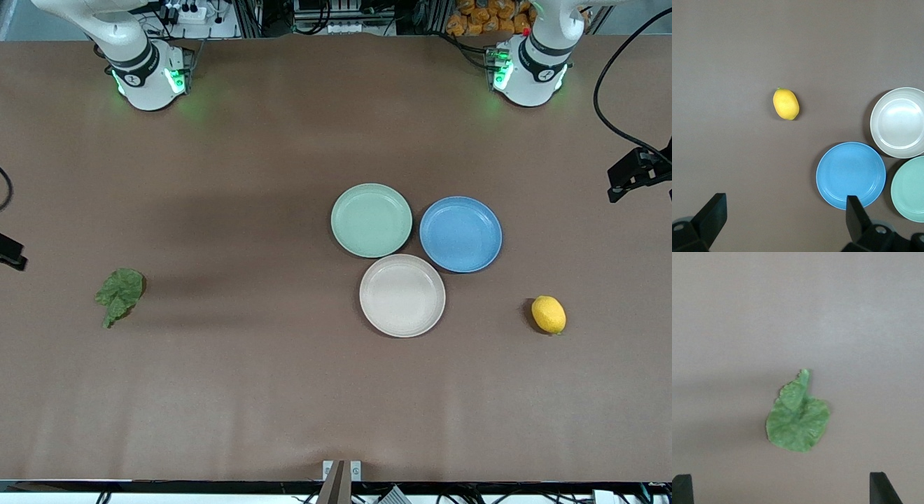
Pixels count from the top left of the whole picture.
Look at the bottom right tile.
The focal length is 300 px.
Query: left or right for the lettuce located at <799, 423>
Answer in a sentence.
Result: With the gripper as reference, the lettuce located at <799, 423> sits to the right.
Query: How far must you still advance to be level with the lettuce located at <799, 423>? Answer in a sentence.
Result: The fingertips would draw even with the lettuce located at <799, 423> after a forward move of 36.5 centimeters.
